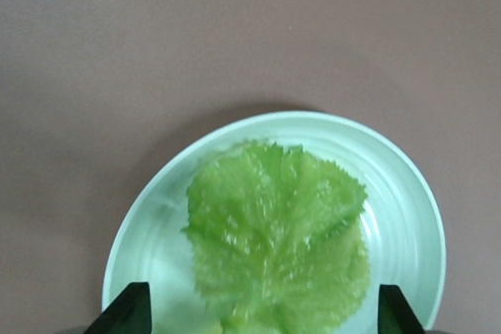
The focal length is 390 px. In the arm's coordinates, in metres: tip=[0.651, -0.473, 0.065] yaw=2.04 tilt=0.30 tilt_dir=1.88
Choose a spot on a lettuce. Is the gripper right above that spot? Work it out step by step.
Lettuce: at (276, 230)
Where the gripper would land: (243, 263)
Gap right in the picture ≈ 0.019 m
Gap up in the picture ≈ 0.016 m
Picture right, in the arm's axes = (cos(yaw), sin(yaw)) = (cos(2.04), sin(2.04)) = (-0.452, 0.892)
Picture up, in the arm's axes = (-sin(yaw), cos(yaw)) = (-0.892, -0.452)
Move = gap right * picture right + gap up * picture up = 0.019 * (-0.452, 0.892) + 0.016 * (-0.892, -0.452) = (-0.023, 0.010) m
Target = tip + move = (0.651, -0.473) + (-0.023, 0.010) = (0.628, -0.463) m
Length of the move = sqrt((-0.023)^2 + 0.010^2) = 0.025 m
Lined up (within 0.02 m)? 0.025 >= 0.02, so no
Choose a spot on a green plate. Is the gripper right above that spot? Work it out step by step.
Green plate: at (415, 215)
Where the gripper would land: (243, 263)
Gap right in the picture ≈ 0.108 m
Gap up in the picture ≈ 0.016 m
Picture right, in the arm's axes = (cos(yaw), sin(yaw)) = (cos(2.04), sin(2.04)) = (-0.452, 0.892)
Picture up, in the arm's axes = (-sin(yaw), cos(yaw)) = (-0.892, -0.452)
Move = gap right * picture right + gap up * picture up = 0.108 * (-0.452, 0.892) + 0.016 * (-0.892, -0.452) = (-0.063, 0.089) m
Target = tip + move = (0.651, -0.473) + (-0.063, 0.089) = (0.588, -0.384) m
Length of the move = sqrt((-0.063)^2 + 0.089^2) = 0.109 m
Lined up (within 0.02 m)? 0.109 >= 0.02, so no
